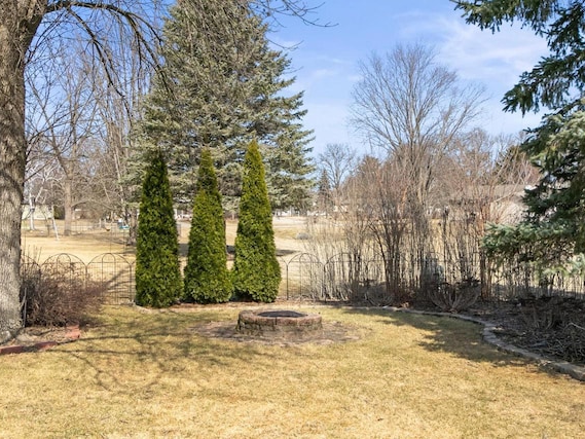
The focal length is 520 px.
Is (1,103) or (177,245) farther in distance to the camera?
(177,245)

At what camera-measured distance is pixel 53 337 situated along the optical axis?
21.3ft

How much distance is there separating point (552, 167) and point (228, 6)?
15.4ft

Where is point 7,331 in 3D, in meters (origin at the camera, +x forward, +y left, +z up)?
(6.15, 3.38, -1.33)

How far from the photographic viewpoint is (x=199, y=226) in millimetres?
10042

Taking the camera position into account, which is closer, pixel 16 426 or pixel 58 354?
pixel 16 426

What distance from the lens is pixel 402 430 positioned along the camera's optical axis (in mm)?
3830

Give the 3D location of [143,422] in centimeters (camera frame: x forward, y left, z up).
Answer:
(387, 111, -150)

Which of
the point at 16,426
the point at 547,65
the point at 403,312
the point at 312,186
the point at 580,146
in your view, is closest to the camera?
the point at 16,426

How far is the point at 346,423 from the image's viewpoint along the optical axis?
395 cm

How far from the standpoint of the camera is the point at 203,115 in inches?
747

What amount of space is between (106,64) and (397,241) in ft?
20.2

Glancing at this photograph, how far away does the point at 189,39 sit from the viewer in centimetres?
729

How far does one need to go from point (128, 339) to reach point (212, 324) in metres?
1.58

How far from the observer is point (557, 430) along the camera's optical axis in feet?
12.6

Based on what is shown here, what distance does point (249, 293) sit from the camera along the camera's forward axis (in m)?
10.4

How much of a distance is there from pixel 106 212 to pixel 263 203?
3114cm

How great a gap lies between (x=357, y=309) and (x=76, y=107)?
596cm

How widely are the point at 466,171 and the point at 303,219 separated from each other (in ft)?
12.4

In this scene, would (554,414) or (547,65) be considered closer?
(554,414)

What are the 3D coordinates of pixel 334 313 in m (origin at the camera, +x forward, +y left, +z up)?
(9.44, -0.76, -1.68)

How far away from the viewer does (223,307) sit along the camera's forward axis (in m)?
9.79

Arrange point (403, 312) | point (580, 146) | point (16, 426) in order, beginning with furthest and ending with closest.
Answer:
1. point (403, 312)
2. point (580, 146)
3. point (16, 426)
